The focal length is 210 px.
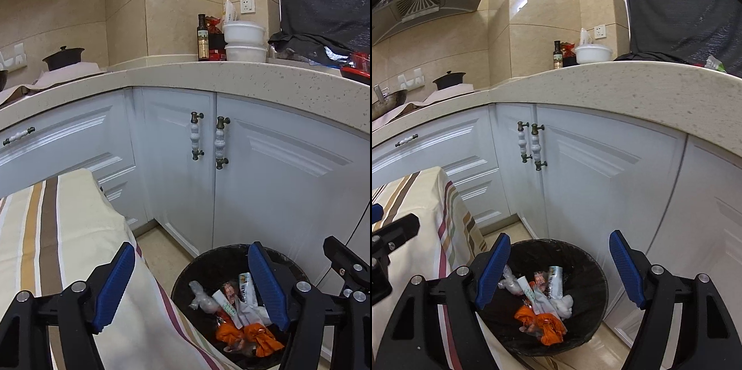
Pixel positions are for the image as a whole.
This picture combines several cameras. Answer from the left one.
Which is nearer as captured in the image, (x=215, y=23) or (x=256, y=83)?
(x=256, y=83)

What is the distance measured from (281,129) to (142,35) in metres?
0.707

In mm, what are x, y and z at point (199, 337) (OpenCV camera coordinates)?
(14, 165, 180)

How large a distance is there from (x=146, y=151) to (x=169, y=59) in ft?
1.298

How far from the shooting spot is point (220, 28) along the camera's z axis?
0.702 meters

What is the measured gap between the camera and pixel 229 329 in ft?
1.037

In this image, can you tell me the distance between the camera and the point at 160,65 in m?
0.446

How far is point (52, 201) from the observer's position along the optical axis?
296mm

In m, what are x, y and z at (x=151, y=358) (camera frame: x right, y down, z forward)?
(-0.027, 0.129, 0.112)

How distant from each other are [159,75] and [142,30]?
39.7 cm

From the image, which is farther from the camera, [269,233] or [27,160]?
[27,160]

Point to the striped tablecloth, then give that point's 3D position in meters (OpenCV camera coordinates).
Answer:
(24, 246), at (-0.220, 0.079, 0.209)

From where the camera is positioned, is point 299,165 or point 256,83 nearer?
point 256,83

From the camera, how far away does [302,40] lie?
54.5 cm

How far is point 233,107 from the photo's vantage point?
369mm

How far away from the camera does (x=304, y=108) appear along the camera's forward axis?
0.772 feet

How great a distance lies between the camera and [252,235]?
1.522 ft

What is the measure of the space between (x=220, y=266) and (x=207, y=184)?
0.211 metres
